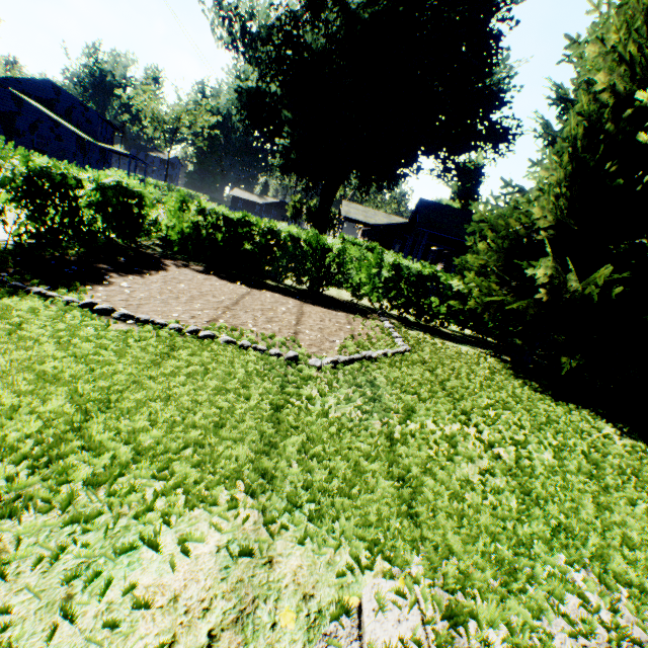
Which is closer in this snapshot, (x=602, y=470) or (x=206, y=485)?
(x=206, y=485)

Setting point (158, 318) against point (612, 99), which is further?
point (612, 99)

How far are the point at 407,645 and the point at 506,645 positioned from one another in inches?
24.3

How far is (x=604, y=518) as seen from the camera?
3182 millimetres

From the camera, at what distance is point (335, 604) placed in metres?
1.85

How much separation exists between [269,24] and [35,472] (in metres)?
24.0

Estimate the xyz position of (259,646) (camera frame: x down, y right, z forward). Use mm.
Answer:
(1581, -315, 1589)

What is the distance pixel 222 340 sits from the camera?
4738 mm

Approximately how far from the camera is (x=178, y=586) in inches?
68.2

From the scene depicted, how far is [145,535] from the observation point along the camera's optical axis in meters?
1.89

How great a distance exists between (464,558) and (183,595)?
1.89 m

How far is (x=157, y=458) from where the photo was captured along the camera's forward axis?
238 cm

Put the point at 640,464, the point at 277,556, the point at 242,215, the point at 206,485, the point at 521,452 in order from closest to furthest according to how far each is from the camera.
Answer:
the point at 277,556
the point at 206,485
the point at 521,452
the point at 640,464
the point at 242,215

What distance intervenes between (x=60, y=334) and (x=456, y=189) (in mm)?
59151

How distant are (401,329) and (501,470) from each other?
5454 mm

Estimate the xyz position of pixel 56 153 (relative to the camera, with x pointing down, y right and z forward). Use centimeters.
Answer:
(-1873, -2939, 3556)

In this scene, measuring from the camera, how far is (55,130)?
115 ft

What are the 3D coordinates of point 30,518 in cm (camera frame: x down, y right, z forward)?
(111, -167, 185)

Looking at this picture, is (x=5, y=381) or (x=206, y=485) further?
(x=5, y=381)

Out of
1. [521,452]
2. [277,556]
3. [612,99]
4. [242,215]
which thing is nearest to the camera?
[277,556]

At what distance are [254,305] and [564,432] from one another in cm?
623

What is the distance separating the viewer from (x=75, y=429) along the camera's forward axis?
2.44 m

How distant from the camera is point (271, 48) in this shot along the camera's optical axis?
20000 millimetres
